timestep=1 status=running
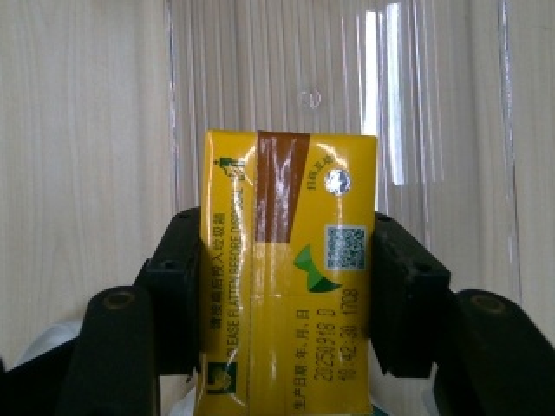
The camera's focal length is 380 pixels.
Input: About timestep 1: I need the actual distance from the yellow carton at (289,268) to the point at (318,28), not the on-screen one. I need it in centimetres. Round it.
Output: 22 cm
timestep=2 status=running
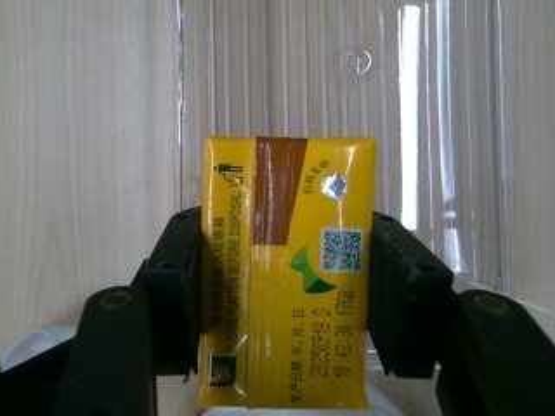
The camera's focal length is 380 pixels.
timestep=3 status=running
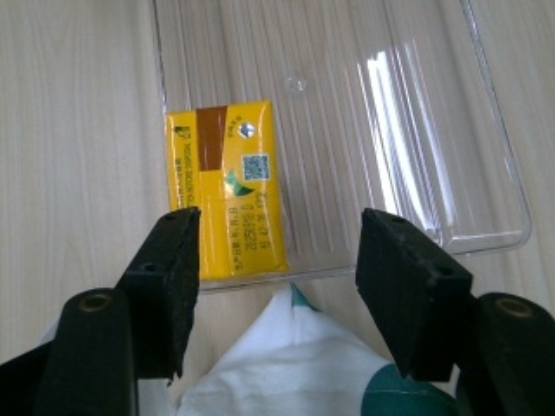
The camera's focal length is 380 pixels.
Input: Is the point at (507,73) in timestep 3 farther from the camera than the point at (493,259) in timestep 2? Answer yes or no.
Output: yes
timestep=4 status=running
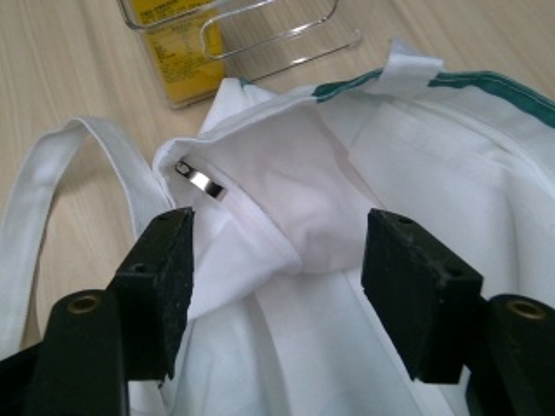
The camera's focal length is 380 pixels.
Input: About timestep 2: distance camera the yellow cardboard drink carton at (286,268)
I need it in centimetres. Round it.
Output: 8 cm
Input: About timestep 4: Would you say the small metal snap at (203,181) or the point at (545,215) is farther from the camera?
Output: the small metal snap at (203,181)
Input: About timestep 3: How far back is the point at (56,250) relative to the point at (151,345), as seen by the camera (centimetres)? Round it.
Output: 17 cm
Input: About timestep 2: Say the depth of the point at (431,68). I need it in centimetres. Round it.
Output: 20 cm
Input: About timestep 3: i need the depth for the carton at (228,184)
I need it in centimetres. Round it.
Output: 13 cm
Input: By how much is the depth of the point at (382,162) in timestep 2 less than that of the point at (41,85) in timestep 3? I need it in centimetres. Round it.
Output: 5 cm
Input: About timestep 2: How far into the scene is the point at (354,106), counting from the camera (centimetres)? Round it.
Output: 20 cm
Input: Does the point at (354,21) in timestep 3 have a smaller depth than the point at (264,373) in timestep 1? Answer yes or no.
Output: no
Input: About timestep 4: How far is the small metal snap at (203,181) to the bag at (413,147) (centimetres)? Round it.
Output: 11 cm
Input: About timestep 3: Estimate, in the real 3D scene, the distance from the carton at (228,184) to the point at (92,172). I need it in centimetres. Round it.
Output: 16 cm
